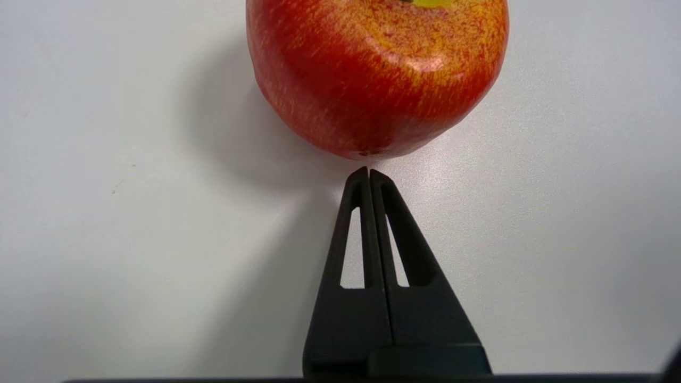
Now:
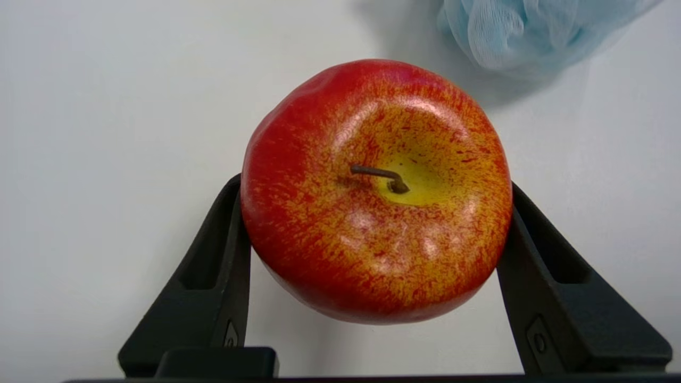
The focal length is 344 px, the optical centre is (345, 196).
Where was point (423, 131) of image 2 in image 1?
out of view
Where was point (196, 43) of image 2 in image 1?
out of view
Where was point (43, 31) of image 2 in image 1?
out of view
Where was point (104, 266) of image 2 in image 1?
out of view
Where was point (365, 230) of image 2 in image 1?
moved
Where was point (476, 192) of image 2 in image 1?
moved
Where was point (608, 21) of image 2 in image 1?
out of view
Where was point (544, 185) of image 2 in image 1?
[550, 49]
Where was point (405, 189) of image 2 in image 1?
moved
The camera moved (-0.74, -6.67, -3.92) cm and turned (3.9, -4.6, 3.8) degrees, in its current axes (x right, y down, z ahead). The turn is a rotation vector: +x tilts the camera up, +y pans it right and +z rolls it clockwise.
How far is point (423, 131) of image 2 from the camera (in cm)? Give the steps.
In image 1: out of view, so can't triangulate
Estimated depth: about 8.8 cm
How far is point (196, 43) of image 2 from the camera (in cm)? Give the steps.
In image 1: out of view, so can't triangulate
Estimated depth: about 21.2 cm
